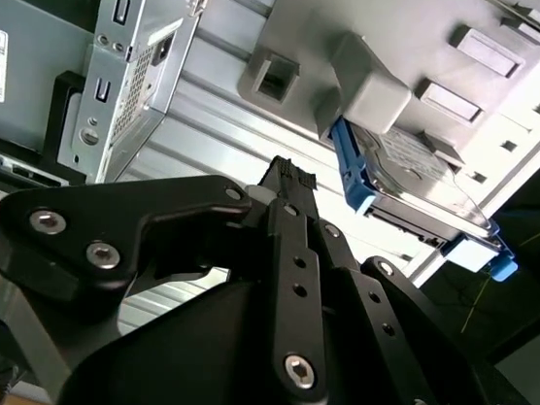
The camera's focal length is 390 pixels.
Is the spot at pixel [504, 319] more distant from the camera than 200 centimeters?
Nope
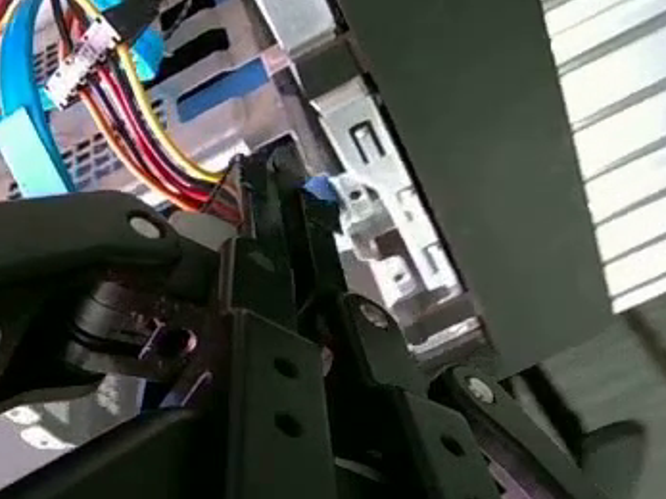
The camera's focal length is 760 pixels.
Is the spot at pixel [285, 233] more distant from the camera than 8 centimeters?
Yep
